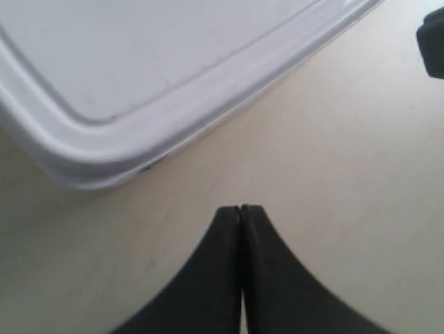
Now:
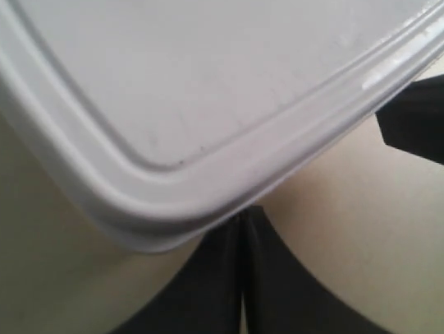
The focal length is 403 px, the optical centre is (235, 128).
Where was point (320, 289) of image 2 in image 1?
on the gripper
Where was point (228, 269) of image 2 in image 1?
on the gripper
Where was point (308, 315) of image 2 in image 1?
on the gripper
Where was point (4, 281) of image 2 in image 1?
out of view
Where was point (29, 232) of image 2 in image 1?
out of view
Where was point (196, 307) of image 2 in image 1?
on the gripper
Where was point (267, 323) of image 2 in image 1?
on the gripper
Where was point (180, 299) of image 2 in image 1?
on the gripper
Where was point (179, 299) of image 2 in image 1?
on the gripper
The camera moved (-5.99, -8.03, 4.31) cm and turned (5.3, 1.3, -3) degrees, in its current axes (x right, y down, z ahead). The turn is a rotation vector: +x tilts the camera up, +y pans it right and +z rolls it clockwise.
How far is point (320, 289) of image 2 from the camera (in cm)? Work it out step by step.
In image 1: it moves with the camera, so can't triangulate
Depth ≈ 7.4 cm
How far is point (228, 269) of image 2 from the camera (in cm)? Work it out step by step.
In image 1: it moves with the camera, so can't triangulate
Depth ≈ 8.3 cm
